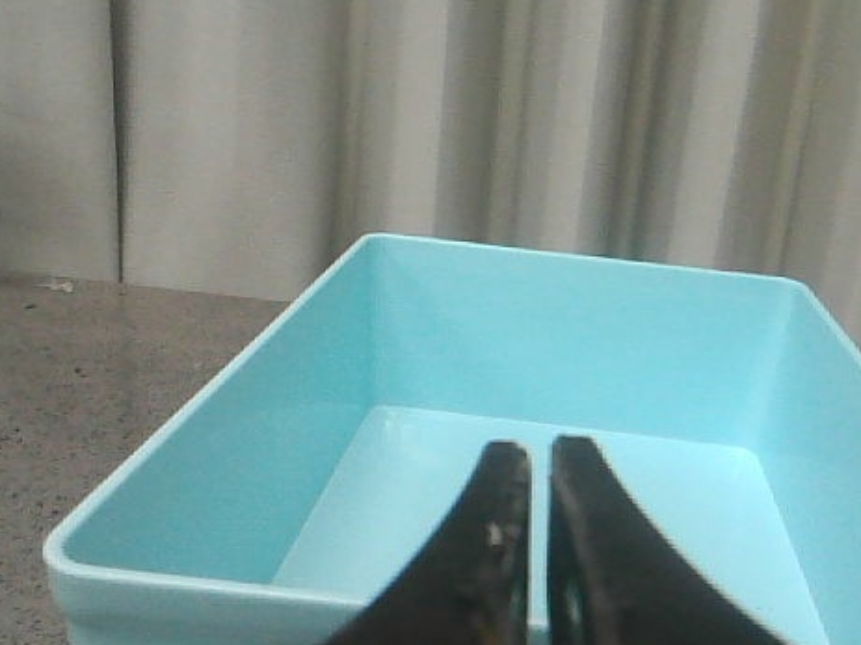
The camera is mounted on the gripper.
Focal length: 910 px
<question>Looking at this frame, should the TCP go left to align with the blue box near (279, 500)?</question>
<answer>Yes</answer>
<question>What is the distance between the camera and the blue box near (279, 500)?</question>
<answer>Depth: 37 centimeters.</answer>
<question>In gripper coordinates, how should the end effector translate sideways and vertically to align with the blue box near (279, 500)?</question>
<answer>Move the gripper 10 centimeters left and 14 centimeters down.</answer>
